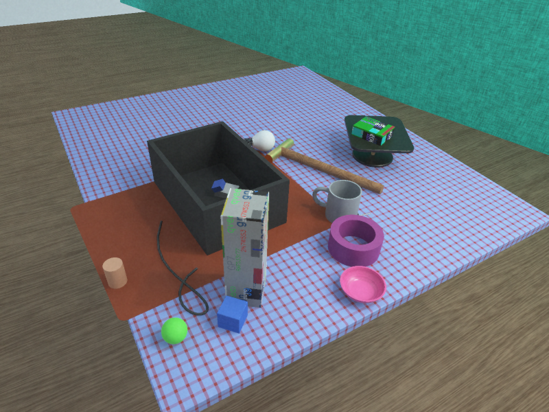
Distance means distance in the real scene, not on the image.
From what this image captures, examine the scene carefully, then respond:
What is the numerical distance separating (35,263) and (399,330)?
1512 millimetres

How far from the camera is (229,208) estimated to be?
0.64 meters

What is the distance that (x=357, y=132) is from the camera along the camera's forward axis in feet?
3.61

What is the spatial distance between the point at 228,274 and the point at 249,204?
0.14 meters

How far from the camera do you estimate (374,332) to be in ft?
5.10

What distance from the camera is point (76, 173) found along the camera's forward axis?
3.499 ft

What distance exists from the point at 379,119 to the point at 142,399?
113.6cm

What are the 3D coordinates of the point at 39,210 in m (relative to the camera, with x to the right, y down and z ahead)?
(-1.145, 0.022, 2.021)

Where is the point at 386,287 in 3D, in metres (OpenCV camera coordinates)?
(0.209, 0.153, 0.779)

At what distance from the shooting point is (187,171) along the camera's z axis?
1.07 metres

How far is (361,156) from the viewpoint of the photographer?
45.85 inches

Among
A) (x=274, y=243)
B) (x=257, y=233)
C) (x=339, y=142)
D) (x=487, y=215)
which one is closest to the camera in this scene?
(x=257, y=233)

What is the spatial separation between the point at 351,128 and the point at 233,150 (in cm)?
33.7

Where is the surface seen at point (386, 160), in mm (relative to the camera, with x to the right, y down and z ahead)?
(313, -127, 1156)

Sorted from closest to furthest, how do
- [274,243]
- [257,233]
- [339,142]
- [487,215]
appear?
[257,233], [274,243], [487,215], [339,142]

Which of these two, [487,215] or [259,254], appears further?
[487,215]

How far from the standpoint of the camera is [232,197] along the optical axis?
66.6cm

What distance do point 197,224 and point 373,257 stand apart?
363 mm

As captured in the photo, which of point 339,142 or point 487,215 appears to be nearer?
point 487,215

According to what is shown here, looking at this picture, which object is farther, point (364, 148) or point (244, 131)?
point (244, 131)

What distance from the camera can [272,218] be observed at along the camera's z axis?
35.88 inches

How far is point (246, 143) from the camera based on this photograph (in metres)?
0.98

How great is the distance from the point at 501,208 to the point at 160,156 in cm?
82.5
